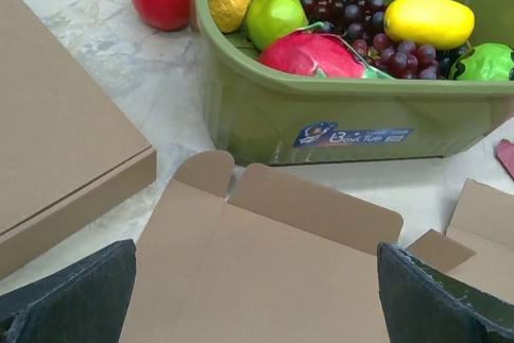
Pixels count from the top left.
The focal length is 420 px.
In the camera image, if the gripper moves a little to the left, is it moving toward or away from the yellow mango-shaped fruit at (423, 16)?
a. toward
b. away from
b
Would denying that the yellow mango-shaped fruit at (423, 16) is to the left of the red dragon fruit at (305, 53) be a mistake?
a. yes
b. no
b
